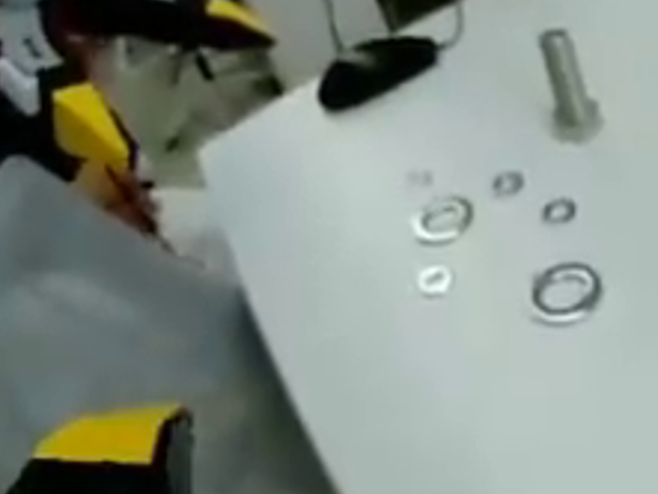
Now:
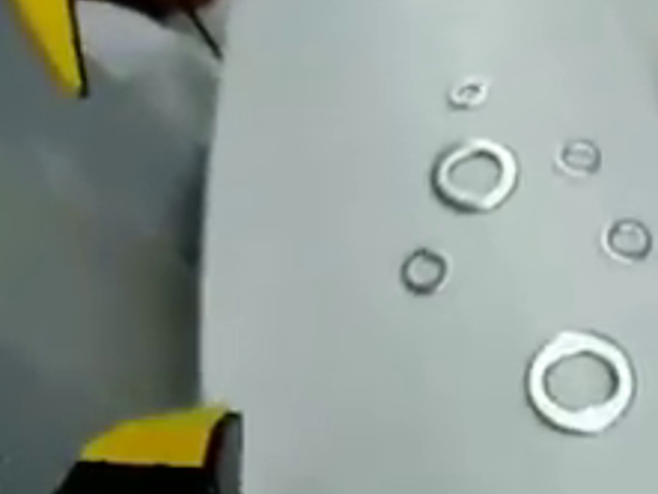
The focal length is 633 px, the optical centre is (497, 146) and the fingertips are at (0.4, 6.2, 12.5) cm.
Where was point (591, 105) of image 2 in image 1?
[503, 154]
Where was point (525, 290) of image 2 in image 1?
[500, 266]
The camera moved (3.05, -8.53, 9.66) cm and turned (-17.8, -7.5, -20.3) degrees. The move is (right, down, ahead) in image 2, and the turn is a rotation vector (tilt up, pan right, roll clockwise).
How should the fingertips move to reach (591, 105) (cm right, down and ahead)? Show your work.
Same point in image 1: (503, 154)
Lens distortion: small
Corrected for the turn = (503, 154) rotated by (17.8, 7.5, 20.3) degrees = (620, -28)
Disparity in y = -28 - 105 = -133 px
Pixels from centre = -28 - 146 = -174 px
Depth = (focal length × move down - pixels from centre × move ahead) / disparity = (633 × (-8.53) - (-174) × 9.66) / (-133) = (-5399.49 - (-1680.84)) / (-133) = -3718.65 / (-133) = 28.0 cm
Right of the camera = (x - centre x) × depth / focal length = (591 - 497) × 28.0 / 633 = 4.2 cm
Down from the camera = (y - centre y) × depth / focal length = (105 - 146) × 28.0 / 633 = -1.8 cm
From the fingertips = (right, down, depth) - fingertips = (4.2, -1.8, 28.0) - (0.4, 6.2, 12.5) = (3.8, -8.0, 15.5) cm
Between the fingers? no
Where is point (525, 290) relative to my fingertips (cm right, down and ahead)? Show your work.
Same point in image 1: (500, 266)
Lens distortion: small
Corrected for the turn = (500, 266) rotated by (17.8, 7.5, 20.3) degrees = (575, 80)
Disparity in y = 80 - 290 = -210 px
Pixels from centre = 80 - 146 = -66 px
Depth = (focal length × move down - pixels from centre × move ahead) / disparity = (633 × (-8.53) - (-66) × 9.66) / (-210) = (-5399.49 - (-637.56)) / (-210) = -4761.93 / (-210) = 22.7 cm
Right of the camera = (x - centre x) × depth / focal length = (525 - 497) × 22.7 / 633 = 1.0 cm
Down from the camera = (y - centre y) × depth / focal length = (290 - 146) × 22.7 / 633 = 5.2 cm
From the fingertips = (right, down, depth) - fingertips = (1.0, 5.2, 22.7) - (0.4, 6.2, 12.5) = (0.6, -1.0, 10.2) cm
Between the fingers? no
